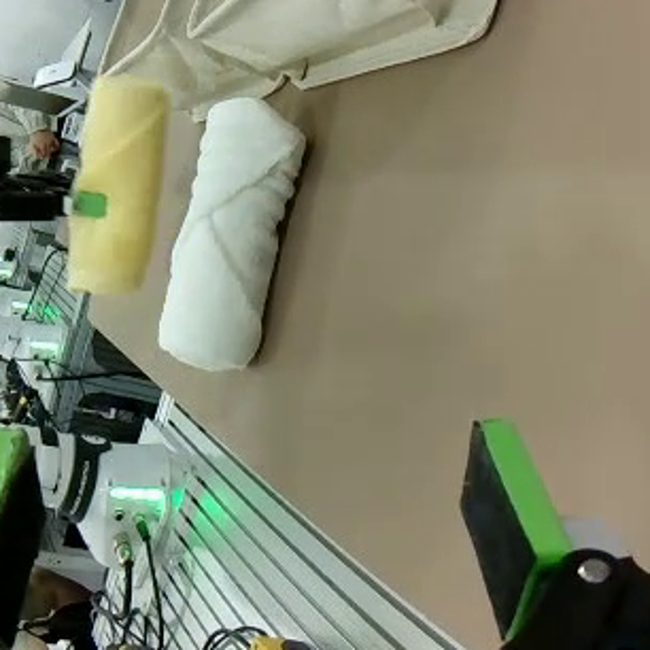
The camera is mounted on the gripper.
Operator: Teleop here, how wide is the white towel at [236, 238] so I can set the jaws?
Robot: 8.0 centimeters
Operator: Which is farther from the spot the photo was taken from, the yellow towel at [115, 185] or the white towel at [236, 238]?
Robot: the yellow towel
